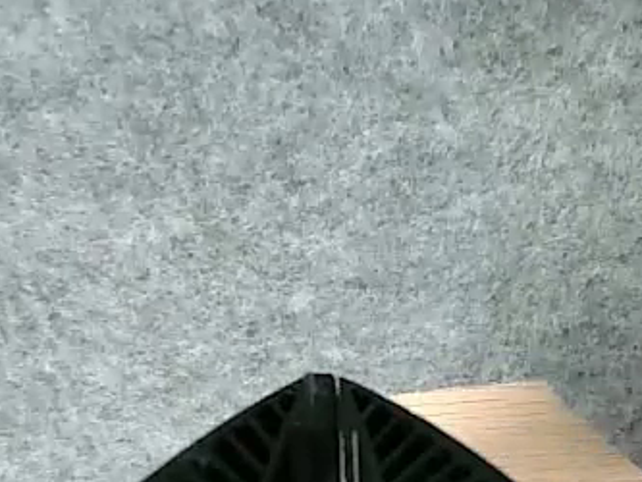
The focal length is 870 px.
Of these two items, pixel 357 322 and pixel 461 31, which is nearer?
pixel 461 31

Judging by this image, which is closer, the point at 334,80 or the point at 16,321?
the point at 334,80

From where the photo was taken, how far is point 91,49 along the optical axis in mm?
237

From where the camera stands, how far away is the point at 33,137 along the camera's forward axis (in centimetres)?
25.2

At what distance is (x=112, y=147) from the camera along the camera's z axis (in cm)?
25.3

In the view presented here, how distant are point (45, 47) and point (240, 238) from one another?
2.97 inches

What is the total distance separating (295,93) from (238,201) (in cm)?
3.9

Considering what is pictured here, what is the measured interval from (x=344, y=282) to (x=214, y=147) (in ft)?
0.19

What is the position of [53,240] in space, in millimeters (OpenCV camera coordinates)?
(-81, 0, 270)

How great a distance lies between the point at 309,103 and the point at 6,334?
5.05 inches

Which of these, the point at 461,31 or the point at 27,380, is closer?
the point at 461,31

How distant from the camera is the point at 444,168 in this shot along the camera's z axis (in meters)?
0.25

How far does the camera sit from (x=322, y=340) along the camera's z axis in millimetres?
285

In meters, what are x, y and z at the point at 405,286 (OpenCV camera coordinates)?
(0.026, 0.014, 0.272)

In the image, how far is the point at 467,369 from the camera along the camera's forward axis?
285 millimetres

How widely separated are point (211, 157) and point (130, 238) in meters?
0.04

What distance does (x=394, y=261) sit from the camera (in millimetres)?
268

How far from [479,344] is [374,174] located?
0.07m

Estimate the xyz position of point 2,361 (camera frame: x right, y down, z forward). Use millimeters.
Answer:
(-105, 40, 295)

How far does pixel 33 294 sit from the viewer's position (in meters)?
0.28

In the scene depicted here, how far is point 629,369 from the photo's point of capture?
0.28m
